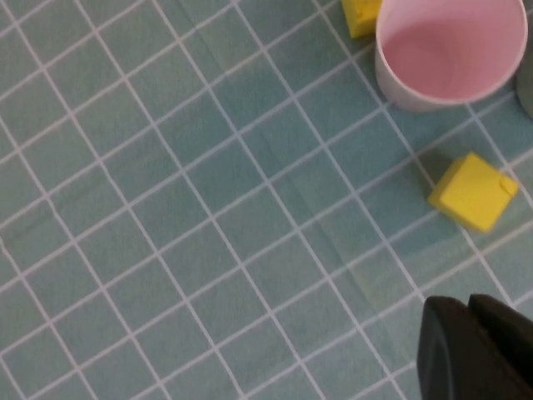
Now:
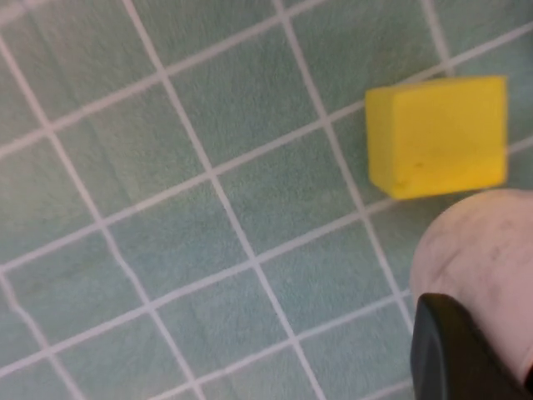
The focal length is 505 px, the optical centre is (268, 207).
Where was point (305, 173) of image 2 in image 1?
[323, 52]
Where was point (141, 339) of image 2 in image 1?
[239, 168]
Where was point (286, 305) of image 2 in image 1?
[323, 135]
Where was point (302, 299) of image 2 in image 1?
[333, 130]
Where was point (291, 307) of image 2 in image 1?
[326, 136]
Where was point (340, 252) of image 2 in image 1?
[351, 96]
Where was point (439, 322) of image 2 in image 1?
on the gripper
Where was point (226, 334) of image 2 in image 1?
[289, 159]
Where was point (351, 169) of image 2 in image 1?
[350, 45]
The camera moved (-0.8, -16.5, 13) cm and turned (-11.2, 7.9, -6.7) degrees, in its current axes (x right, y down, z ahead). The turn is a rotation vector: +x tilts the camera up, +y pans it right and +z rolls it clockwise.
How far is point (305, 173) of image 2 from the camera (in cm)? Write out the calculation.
Same point in image 1: (323, 52)
Lens distortion: small
Without the rotation = (323, 52) rotated by (11.2, -7.9, 6.7) degrees = (280, -58)
Disparity in y = -58 - 173 = -231 px
Pixels from centre = -58 - 207 = -265 px
Depth = (focal length · move down - pixels from centre · move ahead) / disparity = (505 · (-16.5) - (-265) · 13) / (-231) = (-8332.5 - (-3445)) / (-231) = -4887.5 / (-231) = 21.2 cm
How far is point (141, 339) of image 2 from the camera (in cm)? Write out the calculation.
Same point in image 1: (239, 168)
Lens distortion: small
Without the rotation = (239, 168) rotated by (11.2, -7.9, 6.7) degrees = (177, 57)
Disparity in y = 57 - 339 = -282 px
Pixels from centre = 57 - 207 = -150 px
Depth = (focal length · move down - pixels from centre · move ahead) / disparity = (505 · (-16.5) - (-150) · 13) / (-282) = (-8332.5 - (-1950)) / (-282) = -6382.5 / (-282) = 22.6 cm
